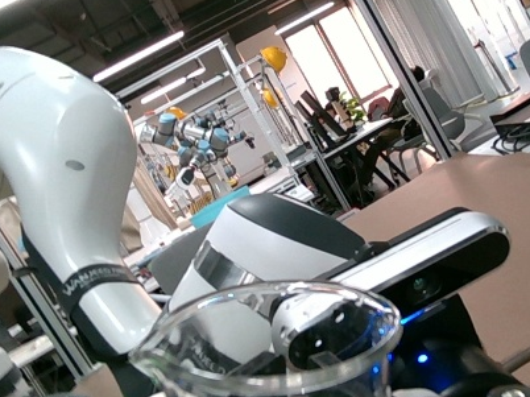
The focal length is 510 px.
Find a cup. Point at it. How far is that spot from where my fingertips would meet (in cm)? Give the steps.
Where the fingertips would meet: pixel (300, 360), depth: about 16.4 cm
Cup: pixel (259, 393), depth: about 9.9 cm
Forward = object depth - fingertip depth = 9.9 - 16.4 = -6.5 cm
Right of the fingertips: about -0.4 cm
Down from the fingertips: about -1.7 cm
Distance = sqrt(forward^2 + right^2 + down^2) = sqrt((-6.5)^2 + (-0.4)^2 + (-1.7)^2) = 6.7 cm
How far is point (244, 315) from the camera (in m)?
0.143
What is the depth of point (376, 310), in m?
0.132
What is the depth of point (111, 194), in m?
0.436
